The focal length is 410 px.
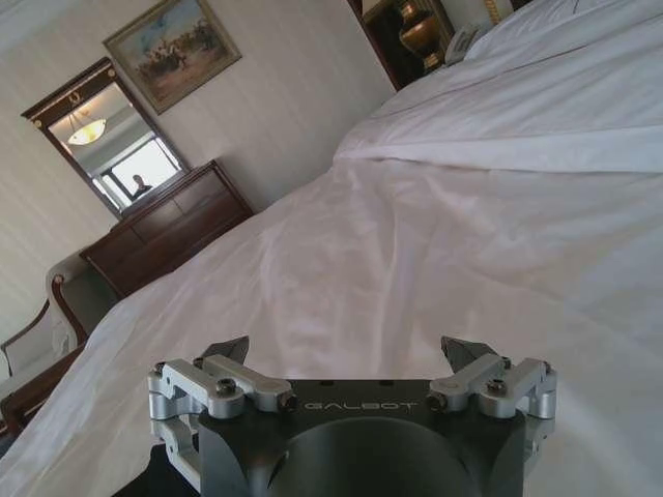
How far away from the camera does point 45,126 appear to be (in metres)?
2.96

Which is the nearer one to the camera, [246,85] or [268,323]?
[268,323]

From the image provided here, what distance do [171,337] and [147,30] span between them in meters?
3.01

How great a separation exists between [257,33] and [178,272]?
2.53 meters

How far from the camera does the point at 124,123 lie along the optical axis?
10.104 ft

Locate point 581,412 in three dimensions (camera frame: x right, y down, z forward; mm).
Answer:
(146, 92, 231)

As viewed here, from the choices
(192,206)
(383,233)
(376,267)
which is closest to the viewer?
(376,267)

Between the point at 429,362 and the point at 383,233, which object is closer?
the point at 429,362

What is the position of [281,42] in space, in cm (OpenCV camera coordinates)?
(-36.1, -165.2, 318.2)

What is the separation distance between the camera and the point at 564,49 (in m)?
0.60

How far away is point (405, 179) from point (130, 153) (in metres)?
2.96

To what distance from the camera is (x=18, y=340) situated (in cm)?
321.9

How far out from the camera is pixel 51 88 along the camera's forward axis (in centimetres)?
295.6

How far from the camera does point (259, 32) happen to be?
3.13 meters

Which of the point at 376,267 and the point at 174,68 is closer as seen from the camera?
the point at 376,267

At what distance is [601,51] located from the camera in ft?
1.61

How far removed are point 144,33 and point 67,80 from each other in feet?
2.17

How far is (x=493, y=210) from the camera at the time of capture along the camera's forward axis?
496 mm

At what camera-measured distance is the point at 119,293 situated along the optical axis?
294.5cm

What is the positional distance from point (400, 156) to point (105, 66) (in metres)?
2.92

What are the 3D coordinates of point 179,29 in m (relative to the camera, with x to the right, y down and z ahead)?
(-1.105, -1.674, 3.019)

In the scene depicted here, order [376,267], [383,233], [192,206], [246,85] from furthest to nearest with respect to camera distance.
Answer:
1. [246,85]
2. [192,206]
3. [383,233]
4. [376,267]

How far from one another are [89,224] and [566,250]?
140.51 inches
